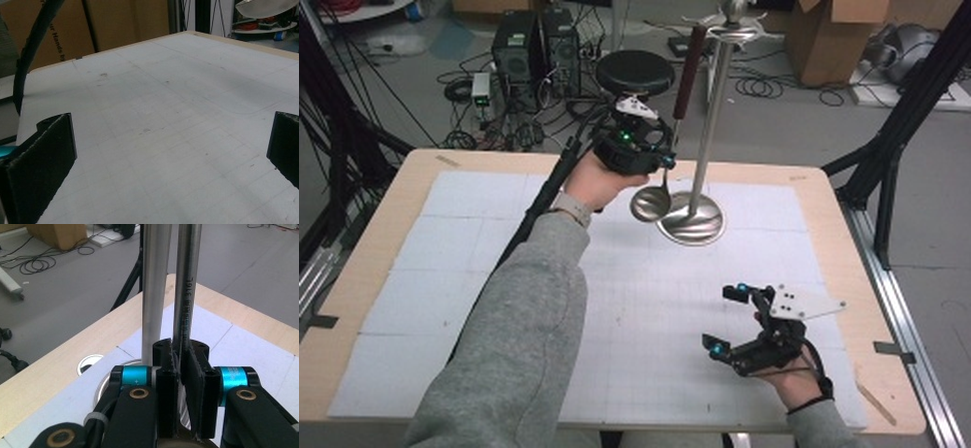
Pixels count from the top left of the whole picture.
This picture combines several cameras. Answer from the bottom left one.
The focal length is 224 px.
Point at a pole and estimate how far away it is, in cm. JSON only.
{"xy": [155, 286], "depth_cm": 16.8}
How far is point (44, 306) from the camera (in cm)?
140.5
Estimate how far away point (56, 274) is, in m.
1.649
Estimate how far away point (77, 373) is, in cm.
36.0
